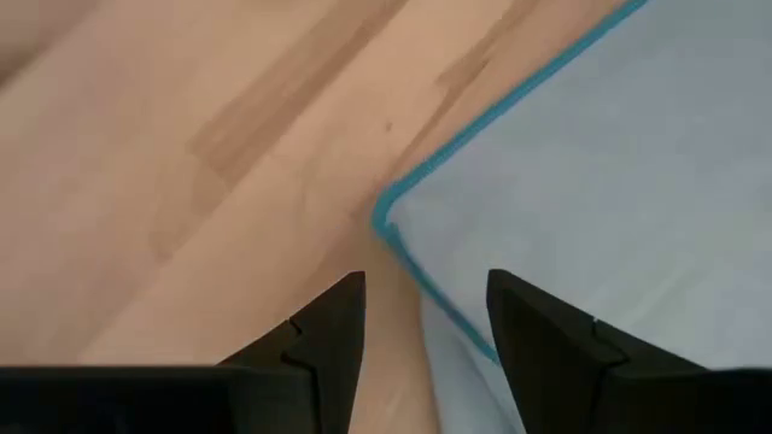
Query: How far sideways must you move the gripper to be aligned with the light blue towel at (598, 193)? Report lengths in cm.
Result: right: 9.0 centimetres
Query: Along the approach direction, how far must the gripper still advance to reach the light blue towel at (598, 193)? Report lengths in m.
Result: 0.083 metres
